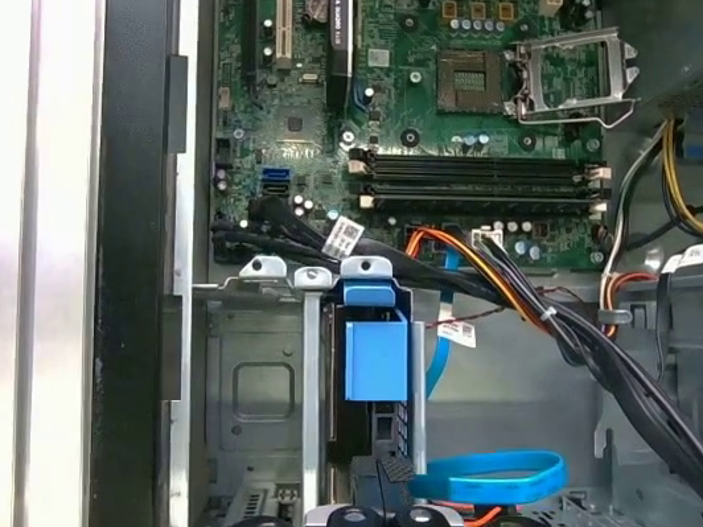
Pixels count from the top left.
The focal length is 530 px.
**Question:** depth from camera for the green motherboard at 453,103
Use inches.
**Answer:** ~13 inches

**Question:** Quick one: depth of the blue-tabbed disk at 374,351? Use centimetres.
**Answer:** ~17 centimetres

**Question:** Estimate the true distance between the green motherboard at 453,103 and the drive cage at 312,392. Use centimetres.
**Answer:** ~23 centimetres

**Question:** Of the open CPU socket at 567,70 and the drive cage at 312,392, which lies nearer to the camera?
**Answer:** The drive cage

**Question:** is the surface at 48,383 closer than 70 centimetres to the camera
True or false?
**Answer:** True

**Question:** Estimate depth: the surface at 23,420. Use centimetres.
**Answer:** ~31 centimetres

